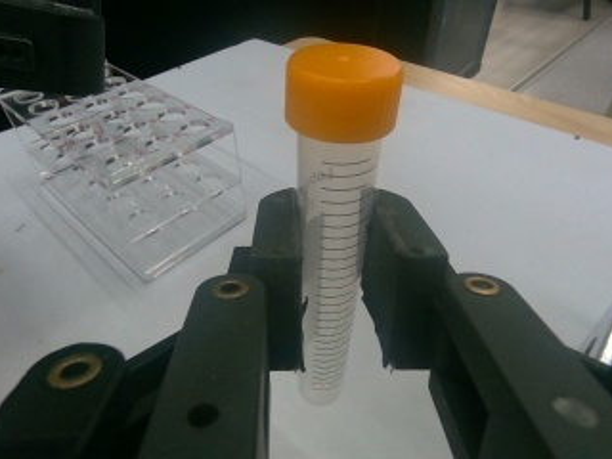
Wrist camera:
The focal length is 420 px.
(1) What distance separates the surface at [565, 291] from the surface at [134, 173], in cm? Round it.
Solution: About 24 centimeters
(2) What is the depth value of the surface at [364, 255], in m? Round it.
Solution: About 0.09 meters
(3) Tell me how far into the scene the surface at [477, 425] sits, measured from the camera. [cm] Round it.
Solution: About 6 centimeters
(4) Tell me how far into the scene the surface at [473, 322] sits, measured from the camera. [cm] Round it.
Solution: About 6 centimeters
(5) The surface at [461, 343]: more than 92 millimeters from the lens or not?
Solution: No
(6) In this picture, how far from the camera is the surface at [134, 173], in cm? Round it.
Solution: About 21 centimeters
